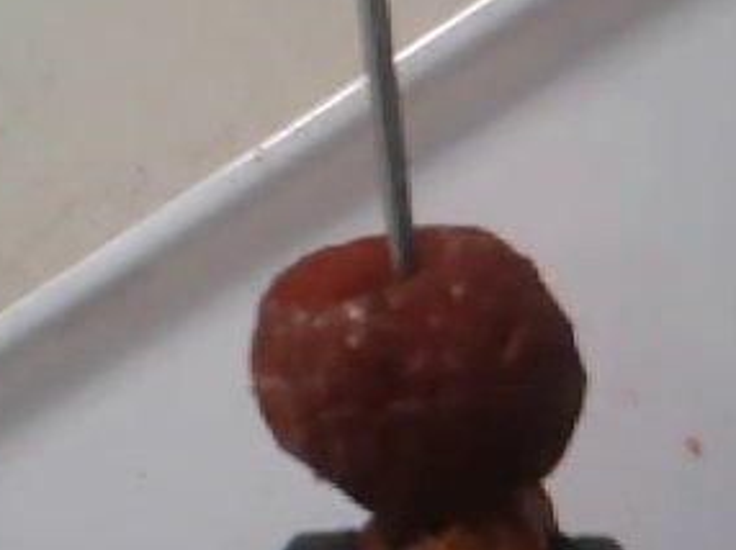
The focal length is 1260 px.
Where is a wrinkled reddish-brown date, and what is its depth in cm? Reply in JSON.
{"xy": [431, 386], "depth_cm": 10.2}
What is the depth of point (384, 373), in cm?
10.2
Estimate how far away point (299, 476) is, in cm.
24.8
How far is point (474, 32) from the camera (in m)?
0.236
